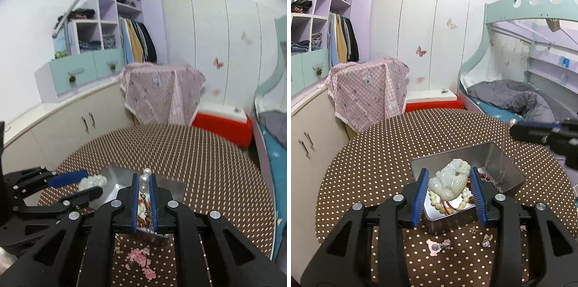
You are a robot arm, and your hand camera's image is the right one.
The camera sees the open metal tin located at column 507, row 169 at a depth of 194 millimeters.
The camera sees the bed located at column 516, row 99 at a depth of 1027 millimeters.
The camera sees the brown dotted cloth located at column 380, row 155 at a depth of 287 millimeters.
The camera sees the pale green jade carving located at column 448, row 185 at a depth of 111 millimeters.
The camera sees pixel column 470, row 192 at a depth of 215 millimeters.
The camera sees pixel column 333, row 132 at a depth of 817 millimeters.
